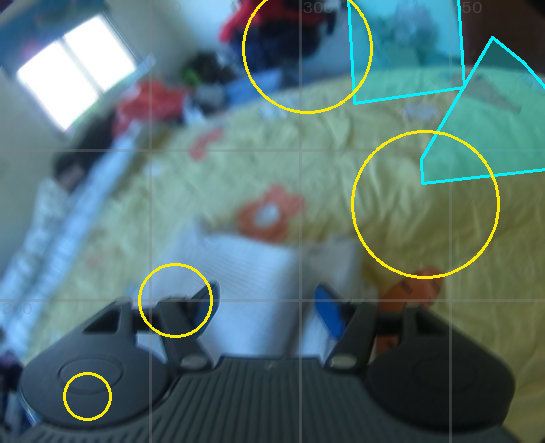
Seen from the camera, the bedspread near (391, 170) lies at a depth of 10.2 inches.
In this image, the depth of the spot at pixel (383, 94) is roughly 14.3 inches.
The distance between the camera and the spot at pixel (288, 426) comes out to 1.5 inches.
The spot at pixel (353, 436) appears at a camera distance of 1.3 inches.
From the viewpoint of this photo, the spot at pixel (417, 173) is 9.3 inches away.
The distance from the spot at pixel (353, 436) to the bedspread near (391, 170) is 10.9 inches.
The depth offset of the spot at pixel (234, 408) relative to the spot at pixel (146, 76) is -66.6 inches.
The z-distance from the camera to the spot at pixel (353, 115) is 13.7 inches.
